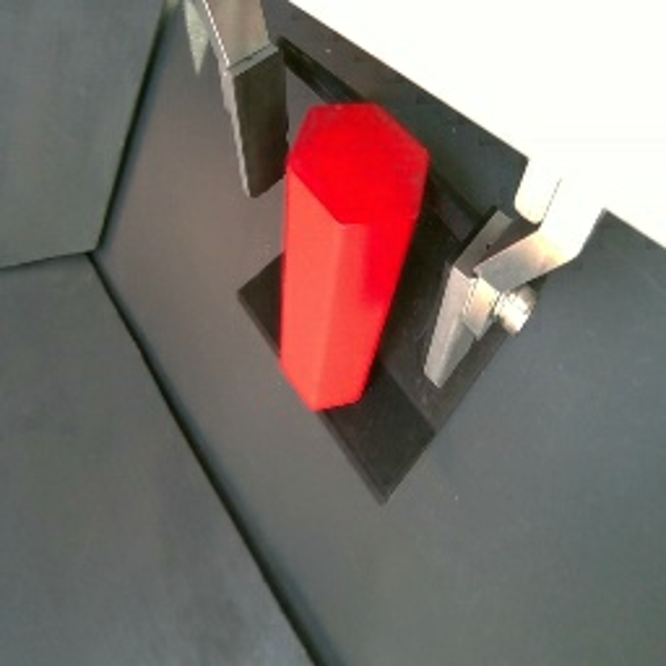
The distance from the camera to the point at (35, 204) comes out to 0.342 metres.
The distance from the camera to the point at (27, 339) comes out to 0.345 metres.
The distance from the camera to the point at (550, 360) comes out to 0.186 metres.
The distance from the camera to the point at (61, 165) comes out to 0.330 metres.
